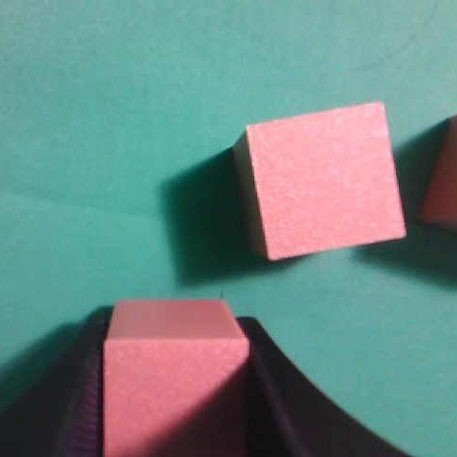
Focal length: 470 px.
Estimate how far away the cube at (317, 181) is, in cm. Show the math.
Real span ≈ 3.0 cm
Edges: (306, 114), (329, 248)
Span in the image = √((329 − 306)² + (248 − 114)²) = 136 px
Distance = focal length × real span ÷ span in the image = 470 × 3.0 ÷ 136 = 10.4 cm
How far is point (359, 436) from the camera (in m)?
0.07
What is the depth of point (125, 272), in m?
0.14
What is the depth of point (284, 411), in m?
0.08
